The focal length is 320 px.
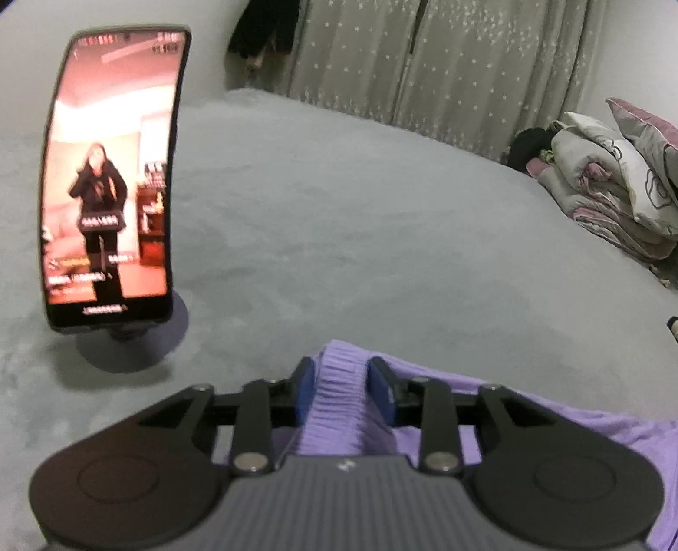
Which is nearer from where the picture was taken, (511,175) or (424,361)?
(424,361)

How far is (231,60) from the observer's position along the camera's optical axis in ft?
6.780

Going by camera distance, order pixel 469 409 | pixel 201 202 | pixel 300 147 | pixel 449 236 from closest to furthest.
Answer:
pixel 469 409 < pixel 201 202 < pixel 449 236 < pixel 300 147

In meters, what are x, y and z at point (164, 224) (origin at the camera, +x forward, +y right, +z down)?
(0.150, -0.091, -0.027)

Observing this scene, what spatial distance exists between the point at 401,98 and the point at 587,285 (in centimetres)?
220.8

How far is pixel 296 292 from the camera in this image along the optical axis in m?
0.252

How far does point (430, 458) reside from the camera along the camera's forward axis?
5.9 centimetres

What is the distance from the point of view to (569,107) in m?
1.802

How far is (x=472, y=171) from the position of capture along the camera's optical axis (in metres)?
0.898

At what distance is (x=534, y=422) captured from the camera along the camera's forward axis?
71 millimetres

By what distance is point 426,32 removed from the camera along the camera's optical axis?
184.5 centimetres

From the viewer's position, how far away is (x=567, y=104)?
70.73 inches

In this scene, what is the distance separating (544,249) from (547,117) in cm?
220.7

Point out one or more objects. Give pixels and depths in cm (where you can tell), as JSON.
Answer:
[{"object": "phone", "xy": [111, 178], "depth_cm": 13.1}, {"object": "ribbed purple waistband", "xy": [339, 399]}]

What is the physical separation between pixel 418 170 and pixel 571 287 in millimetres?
426

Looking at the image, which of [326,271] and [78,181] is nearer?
[78,181]

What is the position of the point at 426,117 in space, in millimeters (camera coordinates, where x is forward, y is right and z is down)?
(2190, 655, -1208)

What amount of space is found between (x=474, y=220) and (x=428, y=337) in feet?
1.103
